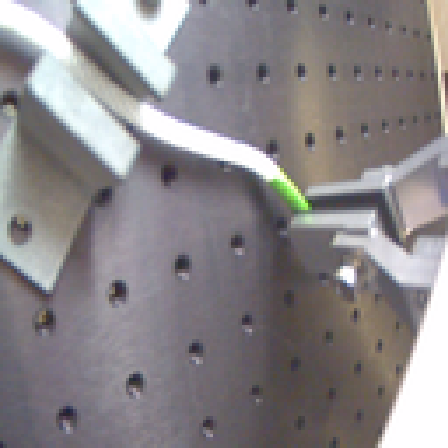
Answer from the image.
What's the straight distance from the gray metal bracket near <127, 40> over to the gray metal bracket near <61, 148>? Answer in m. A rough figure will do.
0.03 meters
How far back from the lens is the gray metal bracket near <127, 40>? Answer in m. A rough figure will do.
0.09 meters
